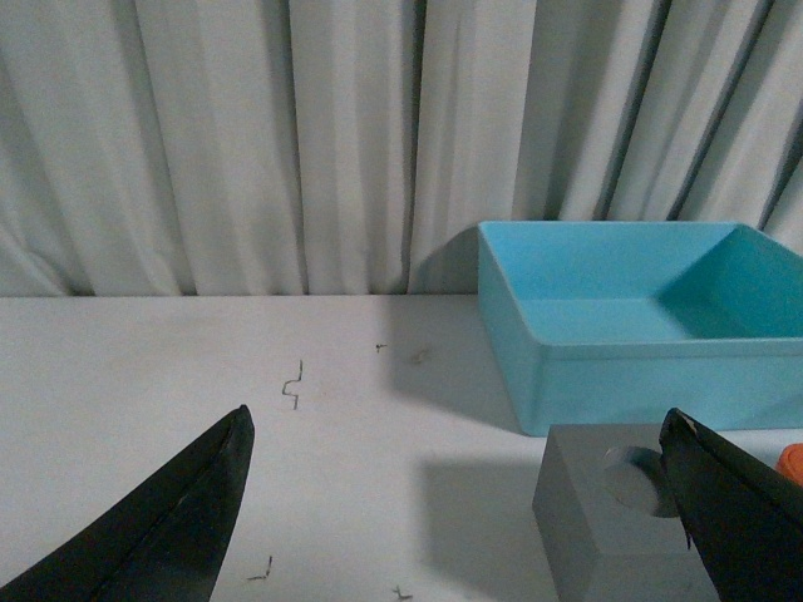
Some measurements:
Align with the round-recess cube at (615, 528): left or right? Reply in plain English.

To center on the round-recess cube at (615, 528), the arm must translate right.

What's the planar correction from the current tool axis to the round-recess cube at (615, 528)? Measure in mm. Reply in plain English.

The sideways and vertical offset from the gripper's axis to the round-recess cube at (615, 528) is 101 mm right and 155 mm down.

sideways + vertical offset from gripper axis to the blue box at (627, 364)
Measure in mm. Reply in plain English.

The sideways and vertical offset from the gripper's axis to the blue box at (627, 364) is 160 mm right and 151 mm down.

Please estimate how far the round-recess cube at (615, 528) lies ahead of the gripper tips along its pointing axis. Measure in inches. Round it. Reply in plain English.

The axial distance from the jaws to the round-recess cube at (615, 528) is 3 in.

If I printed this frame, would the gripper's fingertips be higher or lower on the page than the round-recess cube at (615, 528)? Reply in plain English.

The gripper's fingertips are higher in the frame.

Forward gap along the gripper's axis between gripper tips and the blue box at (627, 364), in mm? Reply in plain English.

To be level with the blue box at (627, 364), the gripper must still advance 222 mm.

